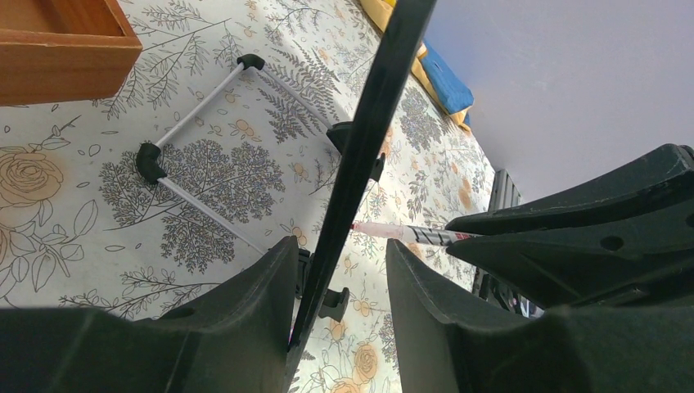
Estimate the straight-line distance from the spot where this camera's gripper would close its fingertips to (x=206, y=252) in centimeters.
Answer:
11.2

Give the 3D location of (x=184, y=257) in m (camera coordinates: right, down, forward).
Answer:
(-0.097, 0.034, 0.208)

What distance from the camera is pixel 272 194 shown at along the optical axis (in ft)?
0.907

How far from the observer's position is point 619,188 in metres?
0.184

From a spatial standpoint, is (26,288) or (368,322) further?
(368,322)

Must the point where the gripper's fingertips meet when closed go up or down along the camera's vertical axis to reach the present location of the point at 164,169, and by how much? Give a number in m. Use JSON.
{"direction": "up", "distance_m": 0.038}

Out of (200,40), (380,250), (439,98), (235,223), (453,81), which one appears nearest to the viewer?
(235,223)

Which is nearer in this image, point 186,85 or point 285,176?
point 186,85

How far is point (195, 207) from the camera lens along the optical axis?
220mm

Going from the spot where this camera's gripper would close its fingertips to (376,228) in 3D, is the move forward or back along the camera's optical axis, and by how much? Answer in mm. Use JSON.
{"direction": "forward", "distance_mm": 59}

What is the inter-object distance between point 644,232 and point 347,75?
0.350 m

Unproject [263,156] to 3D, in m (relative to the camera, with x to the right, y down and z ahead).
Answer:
(-0.069, -0.035, 0.284)

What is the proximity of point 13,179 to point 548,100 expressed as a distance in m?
0.827

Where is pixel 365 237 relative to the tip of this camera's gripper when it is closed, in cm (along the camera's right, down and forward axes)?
(1.8, 1.8, 19.3)

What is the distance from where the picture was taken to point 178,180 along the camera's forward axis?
223mm

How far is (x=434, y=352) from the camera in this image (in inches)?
2.67

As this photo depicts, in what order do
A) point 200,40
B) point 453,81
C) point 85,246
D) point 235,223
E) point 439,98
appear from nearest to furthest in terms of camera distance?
point 85,246, point 235,223, point 200,40, point 439,98, point 453,81

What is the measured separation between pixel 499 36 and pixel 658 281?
2.166 feet

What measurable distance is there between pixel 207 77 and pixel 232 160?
0.235ft

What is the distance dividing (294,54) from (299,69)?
1.8cm

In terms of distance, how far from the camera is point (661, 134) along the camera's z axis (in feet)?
2.239

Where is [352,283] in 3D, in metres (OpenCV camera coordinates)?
(0.003, 0.072, 0.304)

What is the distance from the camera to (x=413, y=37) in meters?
0.074

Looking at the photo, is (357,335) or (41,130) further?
(357,335)

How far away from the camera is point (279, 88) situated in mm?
331

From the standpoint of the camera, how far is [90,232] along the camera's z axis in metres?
0.178

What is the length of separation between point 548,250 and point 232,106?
242 millimetres
